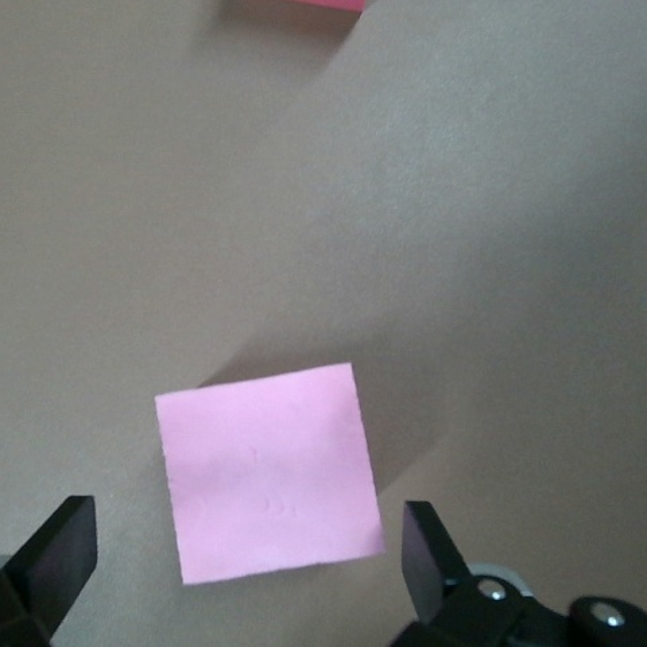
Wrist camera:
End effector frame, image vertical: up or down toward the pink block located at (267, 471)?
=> up
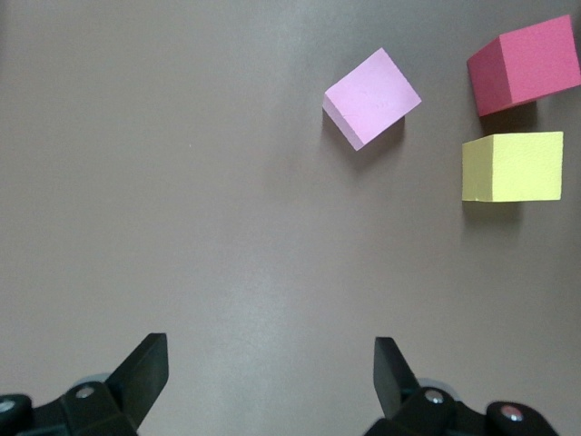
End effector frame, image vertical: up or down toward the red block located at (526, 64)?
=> up
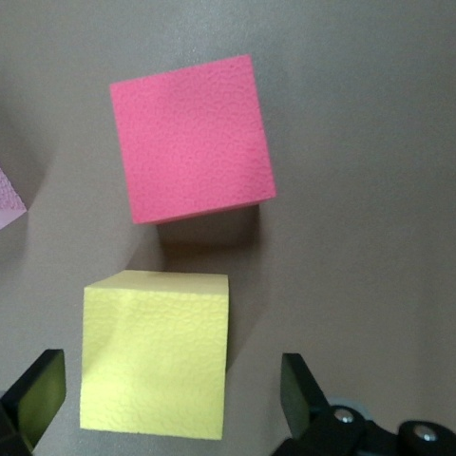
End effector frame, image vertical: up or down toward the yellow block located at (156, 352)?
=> up
